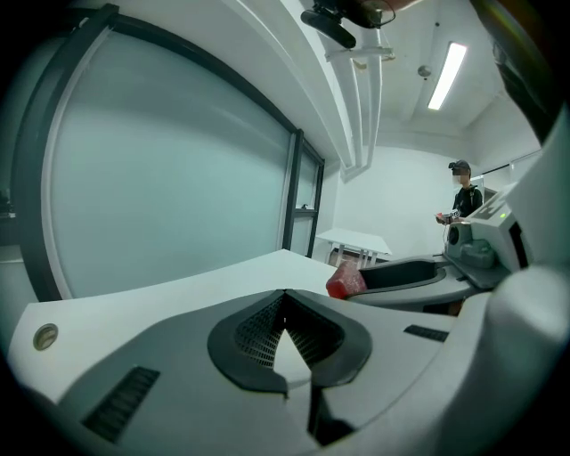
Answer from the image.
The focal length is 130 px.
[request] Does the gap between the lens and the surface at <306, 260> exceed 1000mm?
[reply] no
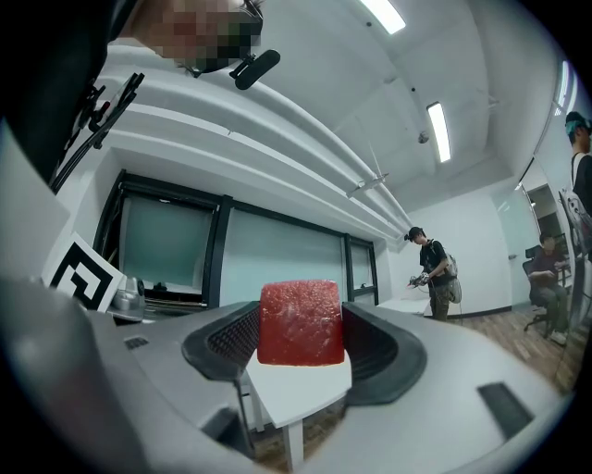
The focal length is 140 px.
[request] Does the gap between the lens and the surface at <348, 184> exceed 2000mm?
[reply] no
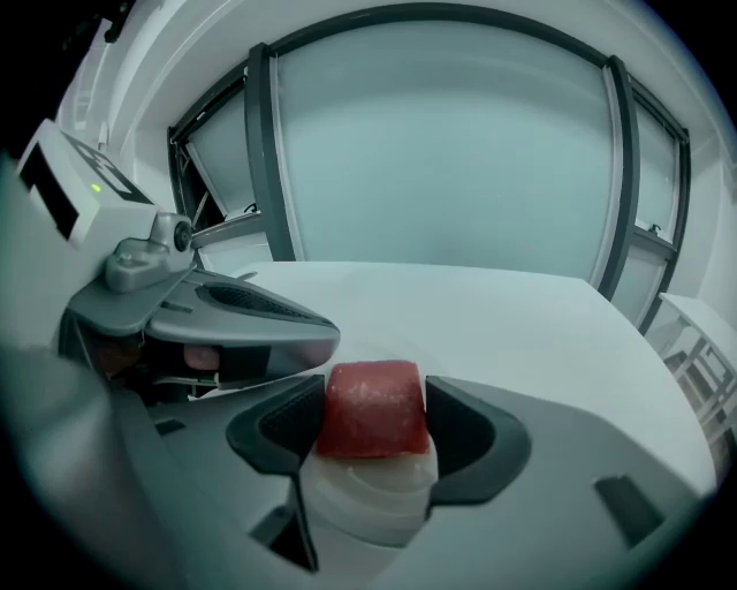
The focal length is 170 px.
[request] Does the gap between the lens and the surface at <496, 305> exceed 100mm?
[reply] yes
